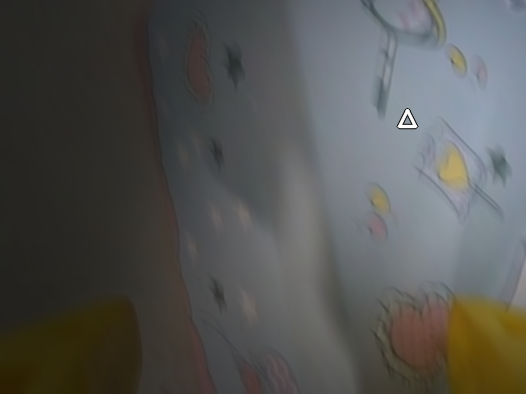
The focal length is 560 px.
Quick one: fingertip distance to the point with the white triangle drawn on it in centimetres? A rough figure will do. Close to 4cm.
